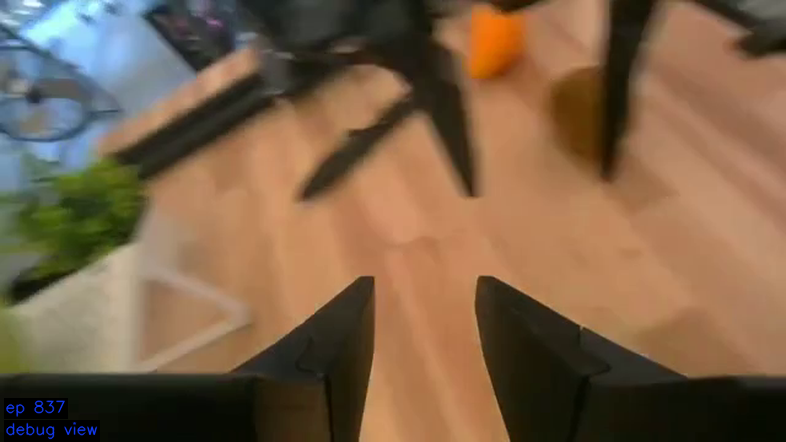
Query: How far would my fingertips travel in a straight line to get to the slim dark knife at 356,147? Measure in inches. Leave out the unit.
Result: 13.0
